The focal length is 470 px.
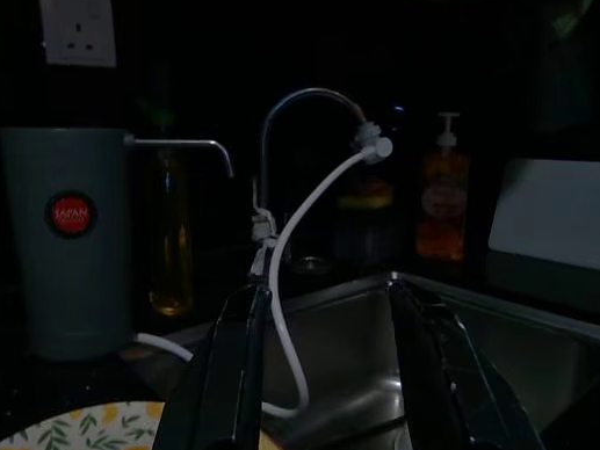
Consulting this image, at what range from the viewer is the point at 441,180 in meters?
0.857

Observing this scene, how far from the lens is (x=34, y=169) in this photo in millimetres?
437

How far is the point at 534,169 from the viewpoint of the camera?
940mm

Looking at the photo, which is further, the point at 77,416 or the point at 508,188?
the point at 508,188

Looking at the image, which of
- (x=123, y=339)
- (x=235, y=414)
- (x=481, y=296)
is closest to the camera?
(x=235, y=414)

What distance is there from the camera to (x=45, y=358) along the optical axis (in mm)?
490

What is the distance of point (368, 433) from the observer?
72.2 centimetres

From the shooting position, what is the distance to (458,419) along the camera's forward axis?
0.068 meters

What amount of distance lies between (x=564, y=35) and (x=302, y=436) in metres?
0.708

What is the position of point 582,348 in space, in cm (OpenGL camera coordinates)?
(37.7, -16.6, -62.3)

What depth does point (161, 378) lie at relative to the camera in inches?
21.11

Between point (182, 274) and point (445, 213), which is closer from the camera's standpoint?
point (182, 274)

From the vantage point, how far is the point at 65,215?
45.0 cm

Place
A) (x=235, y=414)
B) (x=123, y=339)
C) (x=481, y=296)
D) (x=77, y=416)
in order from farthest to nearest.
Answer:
(x=481, y=296), (x=123, y=339), (x=77, y=416), (x=235, y=414)

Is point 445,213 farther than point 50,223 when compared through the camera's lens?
Yes

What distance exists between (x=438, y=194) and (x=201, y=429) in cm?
84.5

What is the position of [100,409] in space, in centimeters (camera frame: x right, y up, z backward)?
(-15.2, -14.1, -35.2)

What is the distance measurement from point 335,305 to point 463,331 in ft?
2.232

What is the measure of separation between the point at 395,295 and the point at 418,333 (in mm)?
15

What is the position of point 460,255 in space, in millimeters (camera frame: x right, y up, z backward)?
(301, -58, -883)

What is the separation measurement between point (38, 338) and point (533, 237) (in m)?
0.858

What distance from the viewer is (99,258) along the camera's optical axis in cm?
47.5

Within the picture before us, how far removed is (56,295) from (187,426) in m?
0.462
